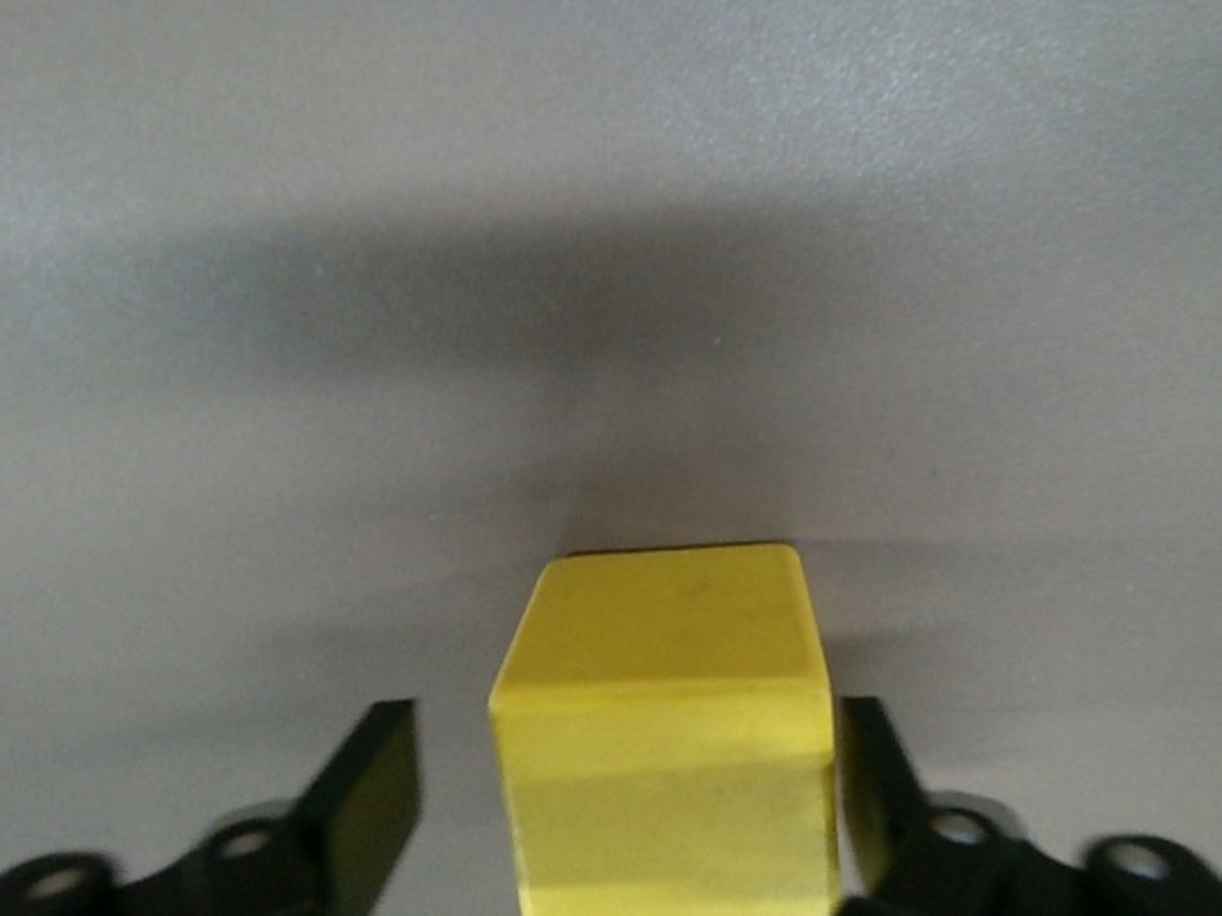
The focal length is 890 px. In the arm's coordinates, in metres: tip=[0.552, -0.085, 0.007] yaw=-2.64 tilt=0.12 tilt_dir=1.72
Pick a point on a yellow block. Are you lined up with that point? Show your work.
Yellow block: at (668, 759)
Going straight down, the gripper lands at: (627, 729)
Offset right in the picture ≈ 0.010 m
Offset up in the picture ≈ 0.012 m, ignoring height (the point only appears below the landing spot because of the viewpoint)
Picture right, in the arm's axes = (cos(yaw), sin(yaw)) = (cos(-2.64), sin(-2.64)) = (-0.877, -0.481)
Picture up, in the arm's axes = (-sin(yaw), cos(yaw)) = (0.481, -0.877)
Move = offset right * picture right + offset up * picture up = 0.010 * (-0.877, -0.481) + 0.012 * (0.481, -0.877) = (-0.003, -0.015) m
New position = tip + move = (0.552, -0.085) + (-0.003, -0.015) = (0.549, -0.100) m
Length of the move = sqrt((-0.003)^2 + (-0.015)^2) = 0.015 m
Lined up (within 0.02 m)? 0.015 < 0.02, so yes
